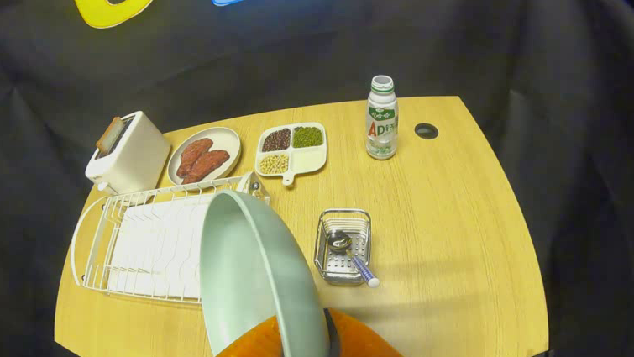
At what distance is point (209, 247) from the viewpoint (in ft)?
0.728

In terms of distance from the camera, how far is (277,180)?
569mm

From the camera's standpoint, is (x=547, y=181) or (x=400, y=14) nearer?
(x=400, y=14)

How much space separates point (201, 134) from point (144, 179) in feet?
0.684

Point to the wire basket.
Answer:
(343, 248)

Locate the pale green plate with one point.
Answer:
[259,269]

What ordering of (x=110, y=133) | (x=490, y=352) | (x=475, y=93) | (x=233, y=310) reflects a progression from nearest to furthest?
(x=233, y=310) < (x=490, y=352) < (x=110, y=133) < (x=475, y=93)

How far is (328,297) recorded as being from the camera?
386 mm

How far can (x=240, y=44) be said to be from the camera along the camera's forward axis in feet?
2.053

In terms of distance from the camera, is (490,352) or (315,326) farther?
(490,352)

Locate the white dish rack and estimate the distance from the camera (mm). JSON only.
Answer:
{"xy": [145, 244], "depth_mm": 489}

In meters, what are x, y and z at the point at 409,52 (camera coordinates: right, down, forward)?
(0.256, -0.412, 0.667)

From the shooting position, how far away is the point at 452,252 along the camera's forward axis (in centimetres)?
40.2

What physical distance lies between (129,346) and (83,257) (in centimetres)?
33.5

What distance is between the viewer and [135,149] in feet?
1.783

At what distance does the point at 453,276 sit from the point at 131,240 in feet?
2.128

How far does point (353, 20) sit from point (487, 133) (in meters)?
0.649

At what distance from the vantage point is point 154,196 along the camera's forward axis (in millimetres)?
582

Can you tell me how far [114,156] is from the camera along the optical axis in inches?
18.82

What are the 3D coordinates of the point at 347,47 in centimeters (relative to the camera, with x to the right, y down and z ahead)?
(8.1, -40.7, 66.1)

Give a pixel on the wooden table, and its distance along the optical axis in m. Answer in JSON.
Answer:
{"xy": [456, 261], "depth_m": 0.389}
